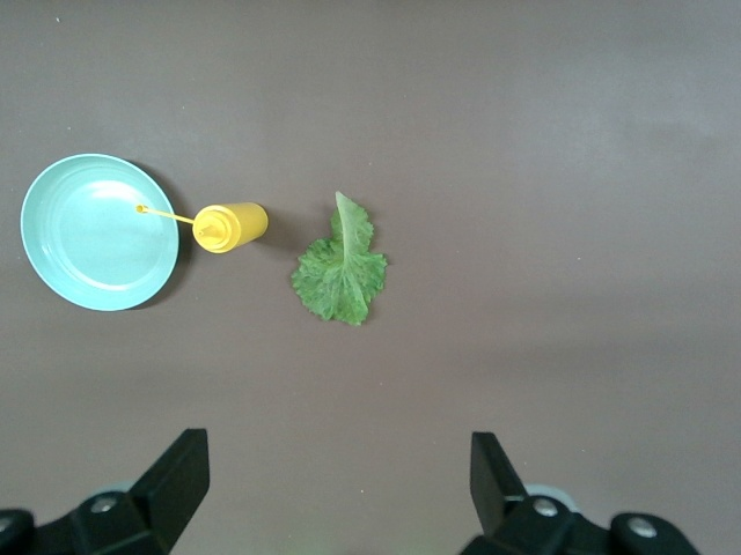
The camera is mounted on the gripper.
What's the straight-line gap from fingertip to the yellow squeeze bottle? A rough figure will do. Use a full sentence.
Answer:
The yellow squeeze bottle is located 33 cm from the end effector's fingertips.
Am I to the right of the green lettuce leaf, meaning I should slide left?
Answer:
Yep.
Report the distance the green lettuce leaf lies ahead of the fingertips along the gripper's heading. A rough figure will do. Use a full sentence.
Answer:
Along the tool axis, the green lettuce leaf sits beyond the tool tip by 42 cm.
